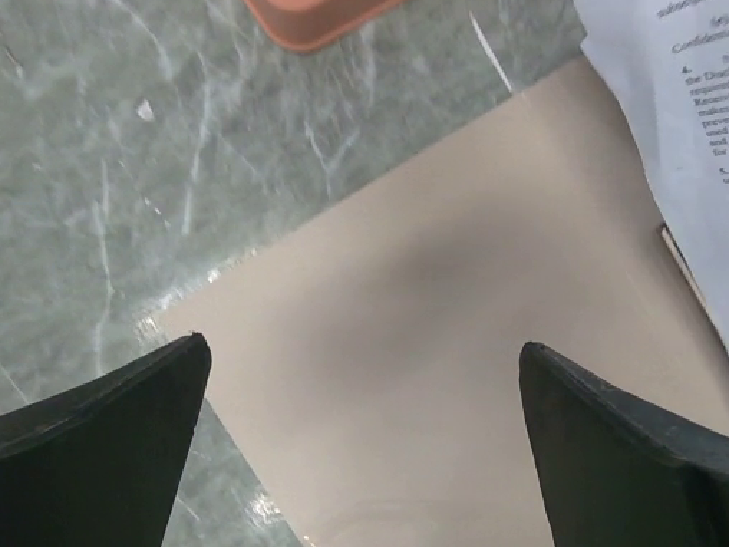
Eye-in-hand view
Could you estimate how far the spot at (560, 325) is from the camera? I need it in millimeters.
311 mm
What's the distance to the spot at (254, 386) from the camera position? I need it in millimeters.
307 mm
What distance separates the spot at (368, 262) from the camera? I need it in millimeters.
307 mm
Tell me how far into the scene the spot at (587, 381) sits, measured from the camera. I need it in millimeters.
110 mm
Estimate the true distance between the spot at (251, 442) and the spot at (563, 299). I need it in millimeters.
190 mm
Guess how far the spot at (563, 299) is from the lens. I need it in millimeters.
310 mm
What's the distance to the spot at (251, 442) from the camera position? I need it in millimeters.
308 mm
